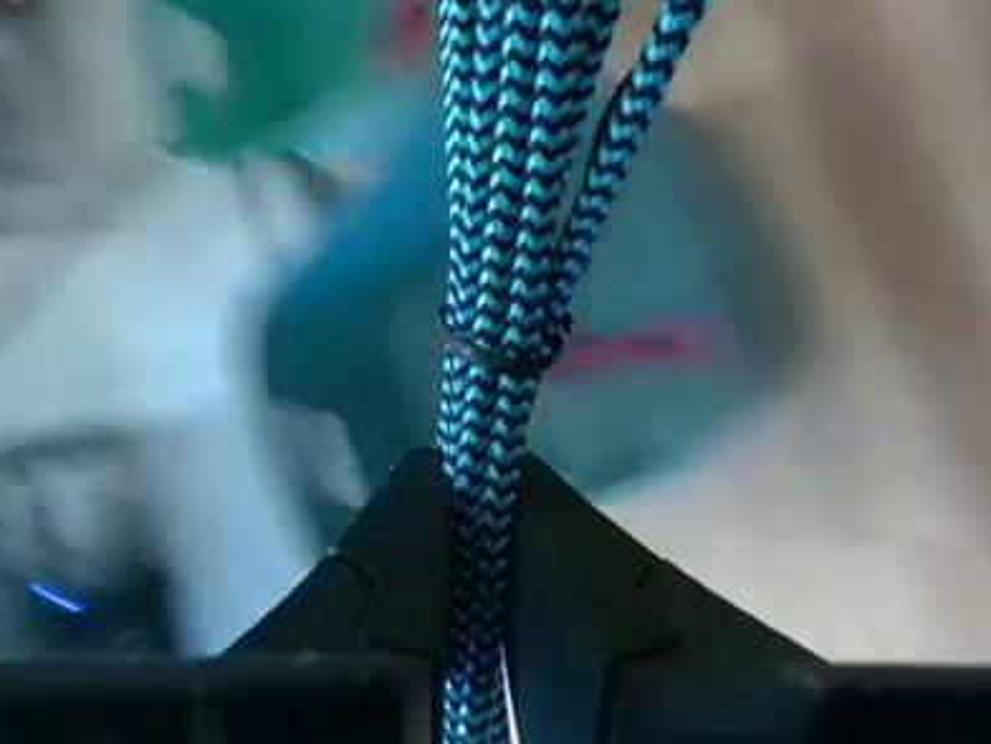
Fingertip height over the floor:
28.7 cm
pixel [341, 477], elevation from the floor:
7.3 cm
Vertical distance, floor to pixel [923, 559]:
0.0 cm
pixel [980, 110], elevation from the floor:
0.0 cm
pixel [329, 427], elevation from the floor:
6.8 cm
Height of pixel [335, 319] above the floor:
5.7 cm
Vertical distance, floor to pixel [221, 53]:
6.6 cm
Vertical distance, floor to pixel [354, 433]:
5.3 cm
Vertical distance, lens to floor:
36.7 cm
